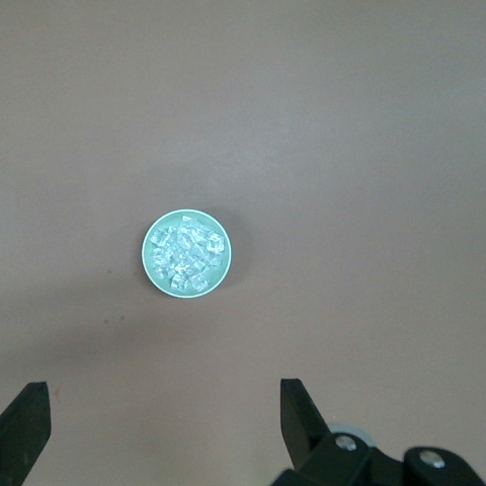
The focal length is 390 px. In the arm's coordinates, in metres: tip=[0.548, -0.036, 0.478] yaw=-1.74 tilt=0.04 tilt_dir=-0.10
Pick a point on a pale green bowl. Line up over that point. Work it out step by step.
Pale green bowl: at (172, 218)
Where the gripper would land: (182, 260)
Gap right in the image ≈ -0.014 m
Gap up in the image ≈ 0.066 m
Image right, in the arm's axes = (cos(yaw), sin(yaw)) = (cos(-1.74), sin(-1.74)) = (-0.168, -0.986)
Image up, in the arm's axes = (-sin(yaw), cos(yaw)) = (0.986, -0.168)
Move = gap right × image right + gap up × image up = -0.014 × (-0.168, -0.986) + 0.066 × (0.986, -0.168) = (0.067, 0.003) m
Target = tip + move = (0.548, -0.036) + (0.067, 0.003) = (0.615, -0.033) m
Length of the move = √(0.067² + 0.003²) = 0.067 m
Lined up before moving (within 0.02 m)? 0.067 ≥ 0.02, so no
